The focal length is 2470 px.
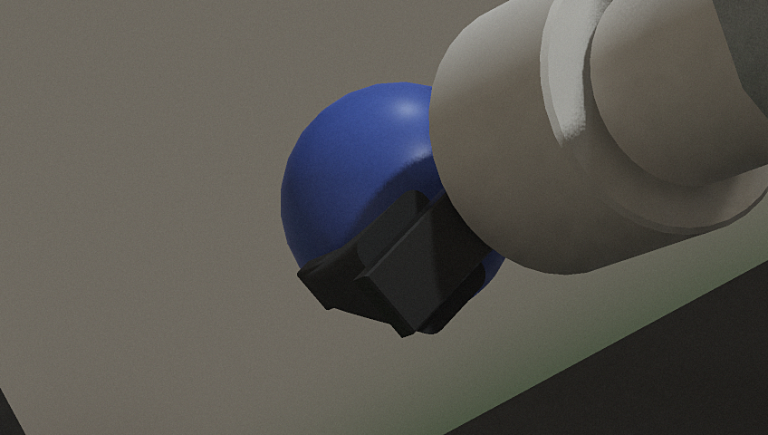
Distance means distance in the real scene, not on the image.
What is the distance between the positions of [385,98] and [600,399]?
13.936 feet

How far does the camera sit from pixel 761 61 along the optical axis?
1.328ft

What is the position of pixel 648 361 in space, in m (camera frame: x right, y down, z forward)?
(0.522, 0.283, 4.880)

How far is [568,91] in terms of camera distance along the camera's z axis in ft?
1.563

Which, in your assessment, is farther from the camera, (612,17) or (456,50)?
(456,50)

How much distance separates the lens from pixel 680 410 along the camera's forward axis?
14.499ft

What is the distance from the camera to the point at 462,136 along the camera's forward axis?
50.2 centimetres

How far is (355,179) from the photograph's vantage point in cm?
56.1

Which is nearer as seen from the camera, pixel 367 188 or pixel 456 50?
pixel 456 50

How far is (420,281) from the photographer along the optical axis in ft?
1.663

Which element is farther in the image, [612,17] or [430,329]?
[430,329]

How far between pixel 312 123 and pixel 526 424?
4.330 meters

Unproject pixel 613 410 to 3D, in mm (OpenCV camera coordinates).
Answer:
(431, 363, 4646)

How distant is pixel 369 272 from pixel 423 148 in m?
0.066

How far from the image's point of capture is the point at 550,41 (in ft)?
1.564

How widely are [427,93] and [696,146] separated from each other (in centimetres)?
12.5

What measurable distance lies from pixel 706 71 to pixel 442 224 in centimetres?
8.6

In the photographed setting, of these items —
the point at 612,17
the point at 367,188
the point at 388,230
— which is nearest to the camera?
the point at 612,17

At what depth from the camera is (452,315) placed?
1.693ft

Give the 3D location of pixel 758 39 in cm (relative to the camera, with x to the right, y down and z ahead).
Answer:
(6.1, -2.9, 40.4)

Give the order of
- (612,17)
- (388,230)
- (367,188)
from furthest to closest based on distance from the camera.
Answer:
1. (367,188)
2. (388,230)
3. (612,17)

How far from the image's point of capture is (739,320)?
15.858 feet

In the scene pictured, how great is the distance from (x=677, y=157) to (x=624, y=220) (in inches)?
0.76
